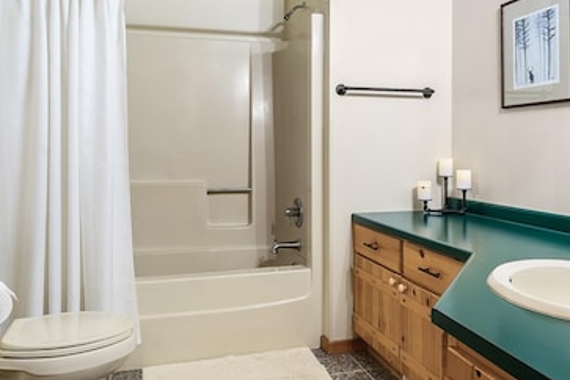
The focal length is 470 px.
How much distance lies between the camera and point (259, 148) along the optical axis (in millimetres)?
3511

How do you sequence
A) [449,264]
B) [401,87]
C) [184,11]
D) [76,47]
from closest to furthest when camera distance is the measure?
[449,264]
[76,47]
[401,87]
[184,11]

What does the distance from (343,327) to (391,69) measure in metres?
1.46

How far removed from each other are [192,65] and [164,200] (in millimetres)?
1001

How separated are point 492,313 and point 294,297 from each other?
1683mm

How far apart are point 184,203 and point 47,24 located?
1607 millimetres

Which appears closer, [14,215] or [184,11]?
[14,215]

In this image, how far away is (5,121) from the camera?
2085 mm

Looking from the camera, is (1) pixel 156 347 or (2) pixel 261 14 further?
(2) pixel 261 14

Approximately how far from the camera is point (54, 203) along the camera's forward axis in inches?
83.5

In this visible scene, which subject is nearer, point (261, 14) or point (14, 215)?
point (14, 215)

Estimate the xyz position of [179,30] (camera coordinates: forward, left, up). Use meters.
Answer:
(3.30, 0.76, 1.16)

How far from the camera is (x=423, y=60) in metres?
2.65

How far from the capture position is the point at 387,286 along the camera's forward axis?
227cm

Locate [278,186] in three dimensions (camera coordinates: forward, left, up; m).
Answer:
(3.46, 0.05, 0.04)

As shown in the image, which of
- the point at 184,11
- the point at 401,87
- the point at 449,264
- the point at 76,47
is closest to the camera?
the point at 449,264

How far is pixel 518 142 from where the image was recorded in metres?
2.24

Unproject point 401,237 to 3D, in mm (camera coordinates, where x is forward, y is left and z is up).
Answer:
(2137, -522, -208)

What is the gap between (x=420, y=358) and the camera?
2.02 meters

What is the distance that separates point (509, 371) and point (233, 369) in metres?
1.79

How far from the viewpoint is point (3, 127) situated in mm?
2084

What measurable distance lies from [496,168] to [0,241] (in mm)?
2386

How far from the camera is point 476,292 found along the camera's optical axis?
3.97 ft
